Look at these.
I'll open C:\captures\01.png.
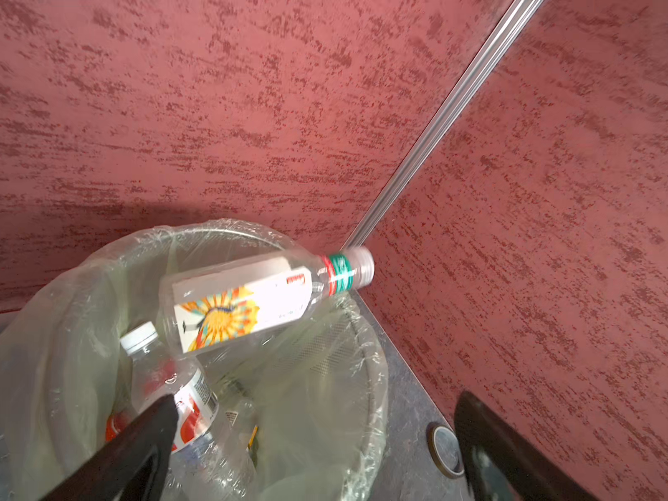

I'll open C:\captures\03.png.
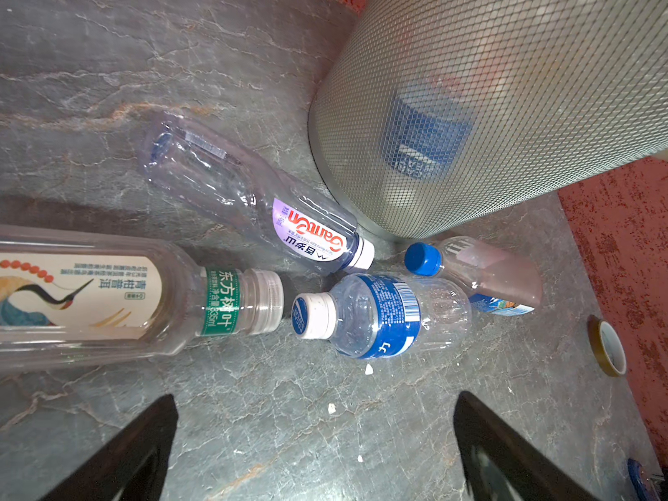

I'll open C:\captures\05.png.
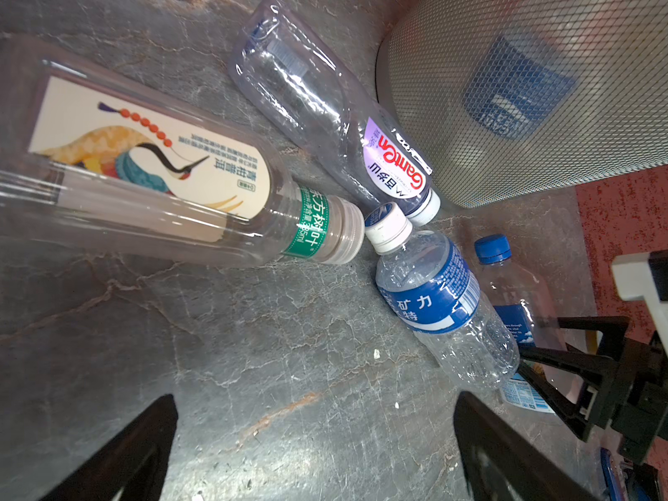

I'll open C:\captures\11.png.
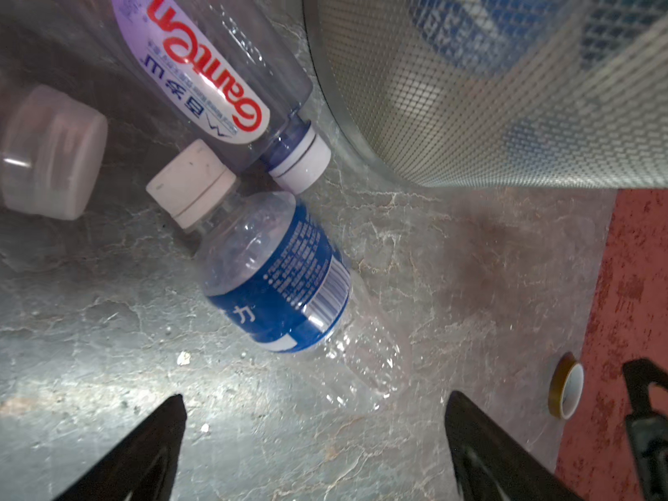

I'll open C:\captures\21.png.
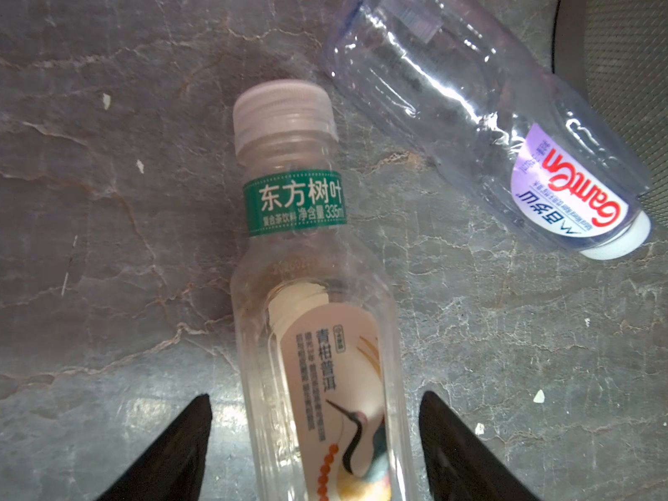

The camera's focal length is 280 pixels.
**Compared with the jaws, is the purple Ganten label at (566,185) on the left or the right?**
right

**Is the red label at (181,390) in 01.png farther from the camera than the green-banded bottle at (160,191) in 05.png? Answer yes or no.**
yes

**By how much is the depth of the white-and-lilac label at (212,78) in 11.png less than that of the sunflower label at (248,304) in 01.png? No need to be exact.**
129 millimeters

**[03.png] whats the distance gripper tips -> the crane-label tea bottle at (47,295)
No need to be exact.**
118 millimeters

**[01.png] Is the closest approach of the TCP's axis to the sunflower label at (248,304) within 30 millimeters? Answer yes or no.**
no

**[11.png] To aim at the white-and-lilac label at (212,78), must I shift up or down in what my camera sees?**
up

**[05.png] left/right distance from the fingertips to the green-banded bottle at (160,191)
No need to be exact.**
54 millimeters to the left

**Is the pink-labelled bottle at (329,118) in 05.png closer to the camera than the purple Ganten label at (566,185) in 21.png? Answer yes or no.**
no

